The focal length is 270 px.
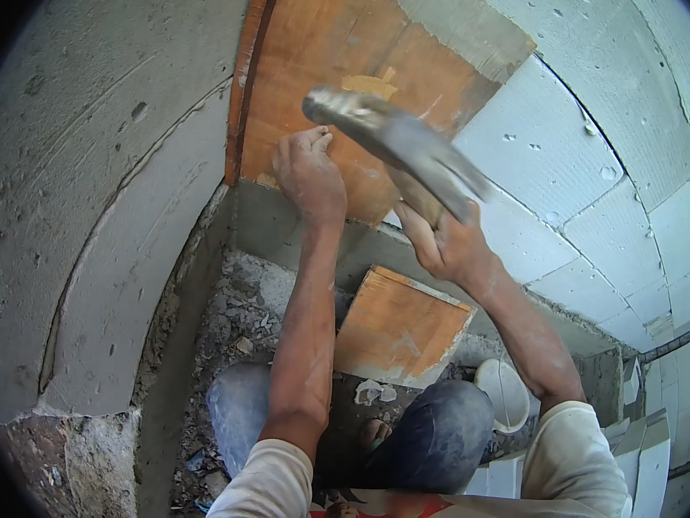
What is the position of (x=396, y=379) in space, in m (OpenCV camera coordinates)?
(0.145, 0.351, 0.711)

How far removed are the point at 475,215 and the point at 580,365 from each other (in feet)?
5.530

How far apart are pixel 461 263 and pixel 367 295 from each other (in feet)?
1.317

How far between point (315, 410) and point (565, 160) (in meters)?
0.501

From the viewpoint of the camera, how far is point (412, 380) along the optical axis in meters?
0.721

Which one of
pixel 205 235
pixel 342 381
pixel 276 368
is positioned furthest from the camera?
pixel 342 381

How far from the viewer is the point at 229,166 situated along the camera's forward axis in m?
0.400

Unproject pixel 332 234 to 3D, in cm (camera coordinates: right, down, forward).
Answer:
(-1.5, -3.0, 32.8)

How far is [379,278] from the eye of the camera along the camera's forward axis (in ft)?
2.080

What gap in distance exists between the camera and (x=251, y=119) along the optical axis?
0.350m

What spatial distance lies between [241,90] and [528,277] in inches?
28.39

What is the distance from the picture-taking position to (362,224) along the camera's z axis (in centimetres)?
51.9

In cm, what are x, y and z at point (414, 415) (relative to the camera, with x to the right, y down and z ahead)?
(9.3, 21.8, 31.5)

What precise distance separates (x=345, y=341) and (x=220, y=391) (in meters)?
0.391

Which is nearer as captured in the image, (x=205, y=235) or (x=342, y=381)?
(x=205, y=235)

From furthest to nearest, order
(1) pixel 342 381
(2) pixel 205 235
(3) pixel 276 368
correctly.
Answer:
(1) pixel 342 381 > (2) pixel 205 235 > (3) pixel 276 368

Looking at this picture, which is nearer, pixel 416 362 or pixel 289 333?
pixel 289 333

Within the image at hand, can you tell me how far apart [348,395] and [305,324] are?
0.461 meters

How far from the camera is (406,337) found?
0.683 m

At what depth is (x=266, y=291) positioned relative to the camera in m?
0.702

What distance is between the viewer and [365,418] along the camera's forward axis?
2.092 feet

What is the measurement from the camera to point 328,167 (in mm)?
321
